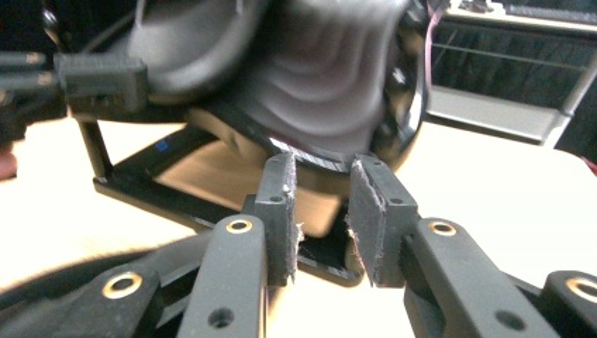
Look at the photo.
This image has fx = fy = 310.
**Question:** Pick the farther one: the spot at x=118, y=145 or the spot at x=482, y=73.
**Answer:** The spot at x=482, y=73 is the farther one.

**Question:** What's the distance from my viewpoint to the spot at x=531, y=61?
**Answer:** Its depth is about 1471mm.

**Question:** Given the spot at x=280, y=168 and the spot at x=19, y=273, return the one closer to the camera.
**Answer:** The spot at x=280, y=168, by the look of it.

**Question:** Is the spot at x=300, y=317 nearer the camera than the spot at x=580, y=71, or is it the reverse?
**Answer:** The spot at x=300, y=317, by the look of it.

**Question:** Please estimate how far the spot at x=280, y=168 lies from the spot at x=300, y=317.
**Answer:** They're about 147mm apart.

